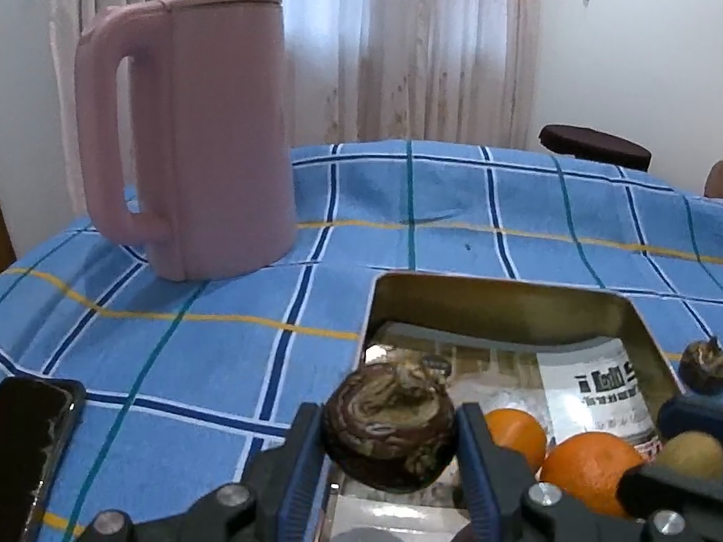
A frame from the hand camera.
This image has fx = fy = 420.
Sorting the pink jug and the dark brown mangosteen by pixel row counted from the top, smallest first, which ends up first in the list: the pink jug or the dark brown mangosteen?
A) the pink jug
B) the dark brown mangosteen
A) the pink jug
From the camera's view, to catch the dark brown mangosteen before it topples sideways into the pink jug, put the support on its right or left side?
A) left
B) right
A) left
To approach the pink jug, should a gripper at the image's centre head left or right in the picture?
A) left
B) right
A) left
With only a small cloth at hand, which would be easier to cover completely, the pink jug or the dark brown mangosteen?
A) the dark brown mangosteen
B) the pink jug
A) the dark brown mangosteen
Scanning the photo bottom row first and moving up, which gets encountered earlier, the pink jug or the dark brown mangosteen?
A) the dark brown mangosteen
B) the pink jug
A) the dark brown mangosteen
